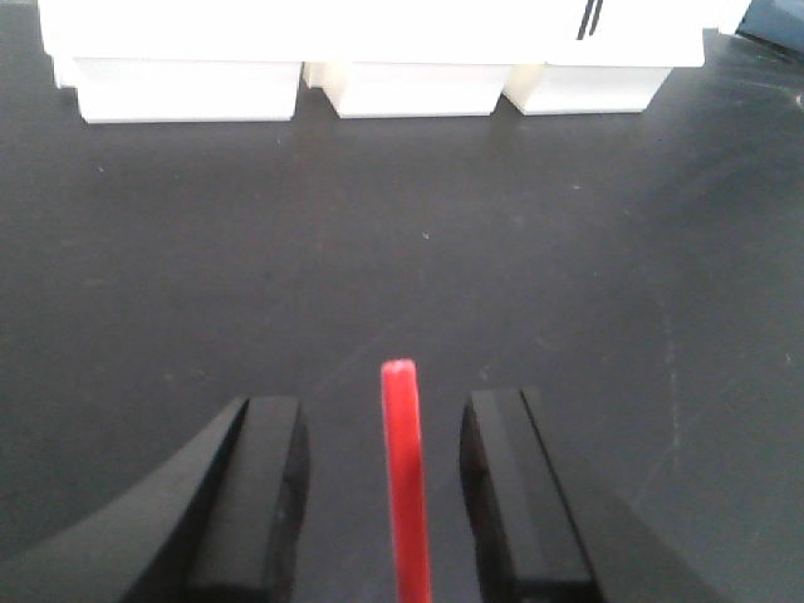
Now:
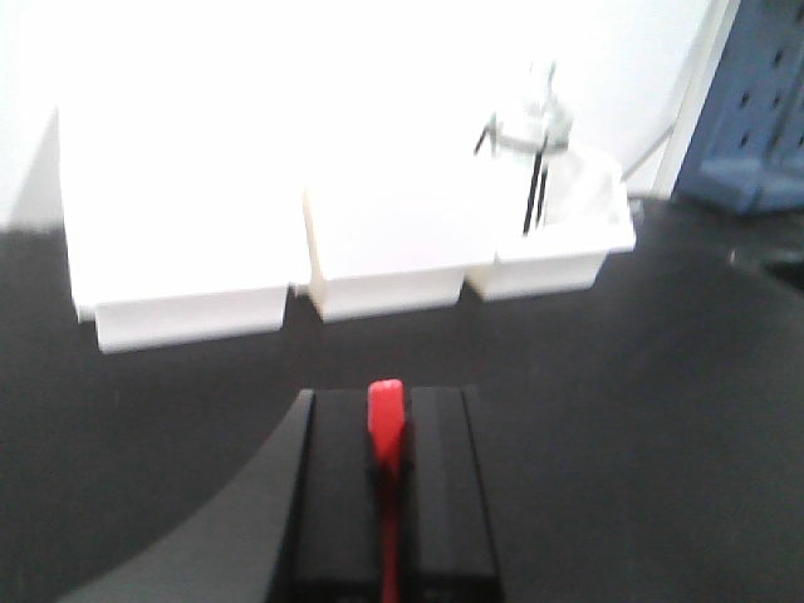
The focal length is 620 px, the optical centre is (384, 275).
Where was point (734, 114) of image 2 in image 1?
out of view
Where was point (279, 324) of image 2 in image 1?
[289, 112]
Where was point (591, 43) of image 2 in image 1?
out of view
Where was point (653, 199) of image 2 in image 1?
[715, 36]
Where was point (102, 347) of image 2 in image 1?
[83, 113]
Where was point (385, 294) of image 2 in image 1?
[412, 91]
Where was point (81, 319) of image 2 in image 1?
[59, 83]
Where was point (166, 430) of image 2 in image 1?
[157, 206]
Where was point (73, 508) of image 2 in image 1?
[47, 272]
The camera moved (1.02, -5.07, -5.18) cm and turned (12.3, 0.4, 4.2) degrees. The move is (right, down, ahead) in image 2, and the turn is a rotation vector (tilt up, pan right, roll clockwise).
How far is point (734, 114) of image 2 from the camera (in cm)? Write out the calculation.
Match in image 1: out of view, so can't triangulate
Estimated depth ≈ 87.0 cm
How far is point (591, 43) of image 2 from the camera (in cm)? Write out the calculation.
Match in image 1: out of view, so can't triangulate
Estimated depth ≈ 74.1 cm
